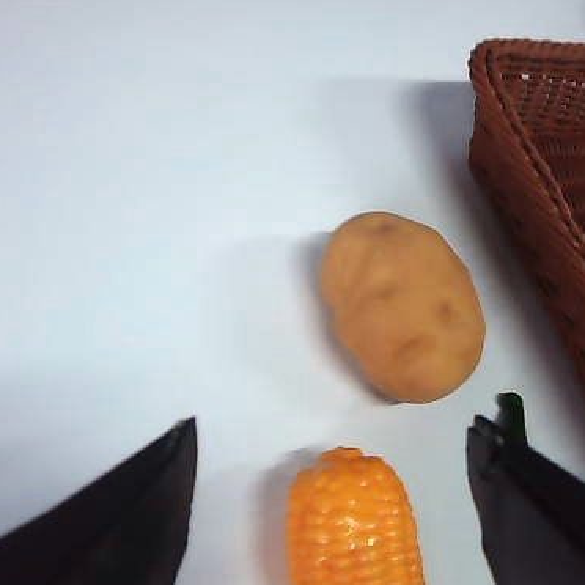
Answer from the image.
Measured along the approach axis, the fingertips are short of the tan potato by 6.4 in.
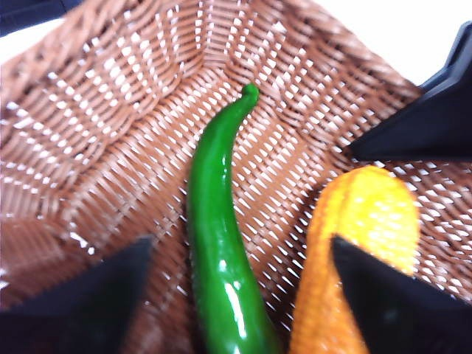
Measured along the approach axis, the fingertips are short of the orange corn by 1.7 in.
